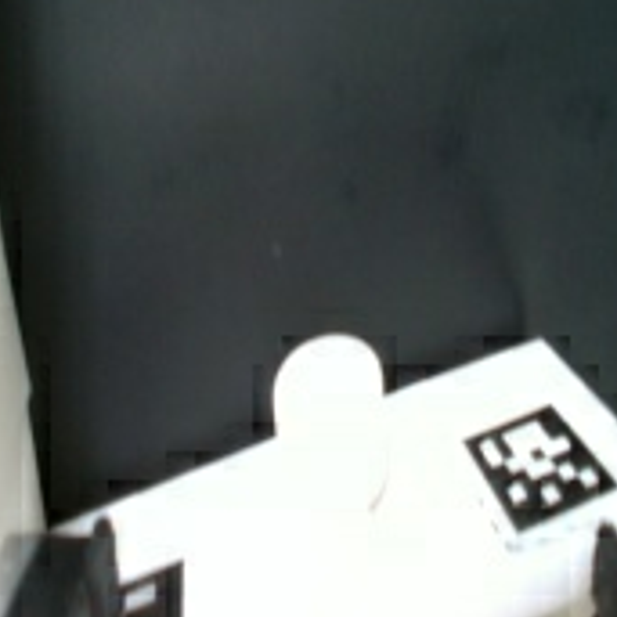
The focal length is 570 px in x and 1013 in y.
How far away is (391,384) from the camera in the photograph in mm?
132

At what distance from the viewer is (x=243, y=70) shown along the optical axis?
0.365 ft

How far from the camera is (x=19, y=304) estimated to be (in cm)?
11.1

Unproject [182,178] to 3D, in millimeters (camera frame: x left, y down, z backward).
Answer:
(25, -15, -113)

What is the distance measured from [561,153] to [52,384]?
11.4 cm

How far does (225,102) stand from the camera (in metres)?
0.112

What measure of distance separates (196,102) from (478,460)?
2.53 inches

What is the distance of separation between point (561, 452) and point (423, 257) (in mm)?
36

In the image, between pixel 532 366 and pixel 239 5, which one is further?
pixel 532 366

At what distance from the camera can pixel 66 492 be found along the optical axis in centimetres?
12.0

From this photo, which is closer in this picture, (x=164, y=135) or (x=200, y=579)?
(x=200, y=579)

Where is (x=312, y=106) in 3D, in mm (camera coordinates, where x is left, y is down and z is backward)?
(-1, -23, -116)

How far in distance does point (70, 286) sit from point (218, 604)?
5.0 centimetres

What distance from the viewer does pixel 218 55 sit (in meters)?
0.110

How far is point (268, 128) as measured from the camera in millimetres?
114

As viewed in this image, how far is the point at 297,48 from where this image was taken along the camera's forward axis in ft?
0.370

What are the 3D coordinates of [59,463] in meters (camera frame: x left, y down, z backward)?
(0.051, 0.018, -0.119)

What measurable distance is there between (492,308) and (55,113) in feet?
0.317

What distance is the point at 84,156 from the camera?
4.26 inches

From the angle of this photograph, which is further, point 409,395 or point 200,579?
point 409,395

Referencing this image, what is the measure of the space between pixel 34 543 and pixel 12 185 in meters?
0.046
